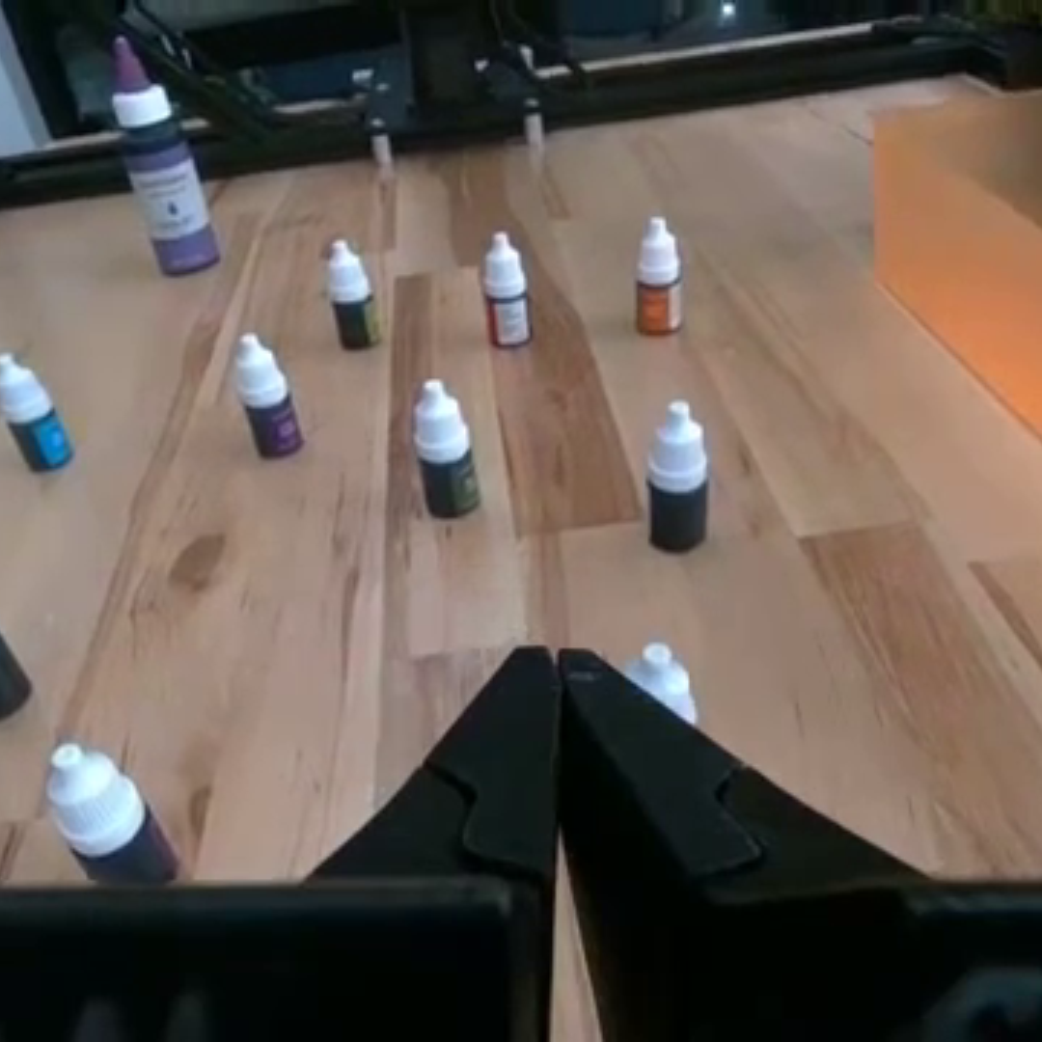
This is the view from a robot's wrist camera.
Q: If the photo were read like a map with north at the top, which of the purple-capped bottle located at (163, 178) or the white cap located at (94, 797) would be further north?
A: The purple-capped bottle
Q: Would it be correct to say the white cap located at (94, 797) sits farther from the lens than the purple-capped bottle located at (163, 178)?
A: No
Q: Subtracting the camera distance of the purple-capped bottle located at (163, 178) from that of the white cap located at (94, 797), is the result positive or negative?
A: Negative
